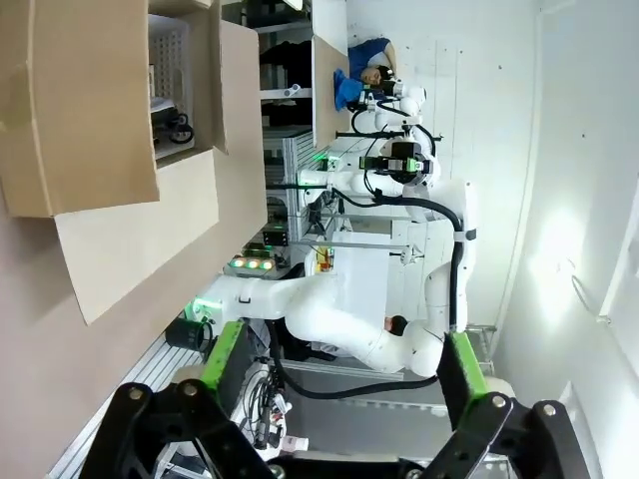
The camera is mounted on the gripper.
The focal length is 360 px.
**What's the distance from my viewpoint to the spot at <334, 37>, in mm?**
approximately 1968 millimeters

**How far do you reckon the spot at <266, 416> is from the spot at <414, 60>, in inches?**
approximately 115.8 inches

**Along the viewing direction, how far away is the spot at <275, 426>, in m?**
approximately 1.376 meters

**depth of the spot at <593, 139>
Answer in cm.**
approximately 183.4 centimeters

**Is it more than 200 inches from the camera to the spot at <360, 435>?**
no

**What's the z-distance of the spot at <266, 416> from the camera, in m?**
approximately 1.276 meters

